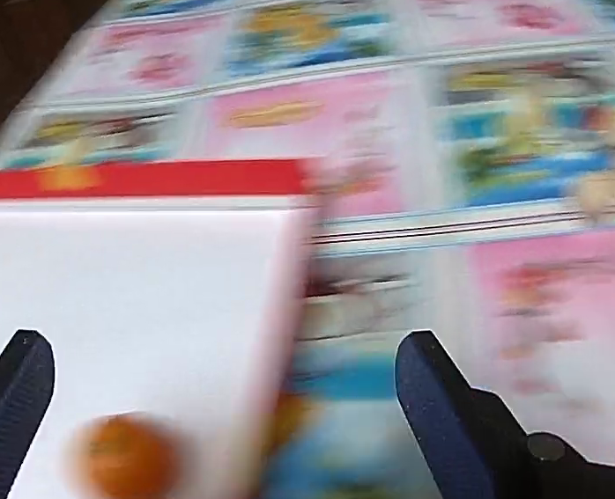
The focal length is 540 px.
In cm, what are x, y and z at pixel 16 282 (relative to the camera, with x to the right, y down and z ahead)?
(-14.5, 2.0, 24.6)

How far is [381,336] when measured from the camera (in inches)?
8.10

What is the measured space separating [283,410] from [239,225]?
9.5 cm

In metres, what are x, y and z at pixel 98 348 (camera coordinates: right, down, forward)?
(-0.085, 0.043, 0.212)

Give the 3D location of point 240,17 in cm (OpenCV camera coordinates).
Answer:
(-5.4, -20.1, 43.8)

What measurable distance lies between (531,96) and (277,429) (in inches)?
8.95

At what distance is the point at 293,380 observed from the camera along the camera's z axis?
19.8cm

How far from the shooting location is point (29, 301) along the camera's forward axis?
23.6cm

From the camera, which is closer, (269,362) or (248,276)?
(269,362)

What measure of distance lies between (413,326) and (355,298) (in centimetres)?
2.8

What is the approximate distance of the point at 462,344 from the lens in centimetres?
19.6

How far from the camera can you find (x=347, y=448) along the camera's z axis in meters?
0.176

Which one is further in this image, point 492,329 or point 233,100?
point 233,100

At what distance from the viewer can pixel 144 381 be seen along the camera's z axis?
0.650 feet

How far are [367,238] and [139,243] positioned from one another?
0.108 m

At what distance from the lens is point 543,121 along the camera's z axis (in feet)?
0.883

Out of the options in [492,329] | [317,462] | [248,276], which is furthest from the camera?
[248,276]

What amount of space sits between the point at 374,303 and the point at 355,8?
0.935ft

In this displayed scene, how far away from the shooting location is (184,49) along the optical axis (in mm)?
414

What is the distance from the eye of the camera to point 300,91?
33.5 cm

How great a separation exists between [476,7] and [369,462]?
0.338m

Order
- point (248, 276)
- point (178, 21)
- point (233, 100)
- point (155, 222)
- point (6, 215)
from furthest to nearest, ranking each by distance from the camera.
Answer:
point (178, 21) > point (233, 100) > point (6, 215) > point (155, 222) > point (248, 276)

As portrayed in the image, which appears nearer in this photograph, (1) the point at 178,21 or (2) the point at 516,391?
(2) the point at 516,391
